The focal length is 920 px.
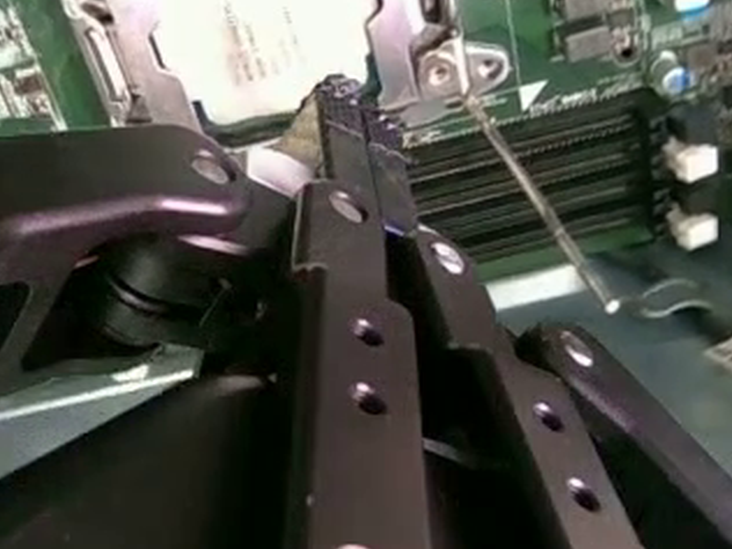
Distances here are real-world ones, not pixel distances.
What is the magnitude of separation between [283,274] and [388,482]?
0.035 metres

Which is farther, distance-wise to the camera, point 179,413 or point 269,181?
point 269,181

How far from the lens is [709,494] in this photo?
106 mm

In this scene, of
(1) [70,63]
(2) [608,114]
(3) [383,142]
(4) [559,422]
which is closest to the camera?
(4) [559,422]

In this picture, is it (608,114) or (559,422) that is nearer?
(559,422)

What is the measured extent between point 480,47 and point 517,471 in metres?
0.144

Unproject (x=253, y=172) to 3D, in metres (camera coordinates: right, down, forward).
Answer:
(-0.016, -0.014, 0.128)

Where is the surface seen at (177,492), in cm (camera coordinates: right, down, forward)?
(-1.5, 1.7, 7.2)

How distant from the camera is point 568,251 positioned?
247 millimetres

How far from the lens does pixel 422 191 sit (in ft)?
0.762

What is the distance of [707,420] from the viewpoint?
0.212 metres

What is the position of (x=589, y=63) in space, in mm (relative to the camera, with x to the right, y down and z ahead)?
(52, -50, 220)

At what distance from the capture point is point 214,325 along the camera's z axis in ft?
0.365

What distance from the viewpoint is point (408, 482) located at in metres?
0.076

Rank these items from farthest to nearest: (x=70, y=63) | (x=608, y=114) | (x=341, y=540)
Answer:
(x=608, y=114), (x=70, y=63), (x=341, y=540)

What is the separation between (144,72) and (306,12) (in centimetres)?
3.9

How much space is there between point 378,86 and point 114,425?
0.146m

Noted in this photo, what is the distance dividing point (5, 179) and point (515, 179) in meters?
0.164

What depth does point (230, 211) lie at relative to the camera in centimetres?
10.7

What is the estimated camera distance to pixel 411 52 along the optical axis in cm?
20.7

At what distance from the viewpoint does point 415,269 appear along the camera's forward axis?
0.119 m

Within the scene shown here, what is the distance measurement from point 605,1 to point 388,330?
0.453ft

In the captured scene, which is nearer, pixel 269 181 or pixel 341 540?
pixel 341 540
